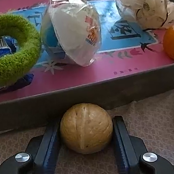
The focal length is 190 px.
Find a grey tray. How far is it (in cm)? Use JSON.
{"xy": [30, 110], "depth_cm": 11.1}
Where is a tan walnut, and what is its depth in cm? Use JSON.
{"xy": [86, 132], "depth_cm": 10.0}
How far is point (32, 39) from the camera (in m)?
0.14
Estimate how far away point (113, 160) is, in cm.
11.1
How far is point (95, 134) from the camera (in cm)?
10.0
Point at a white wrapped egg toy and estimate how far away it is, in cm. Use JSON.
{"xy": [73, 30], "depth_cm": 13.6}
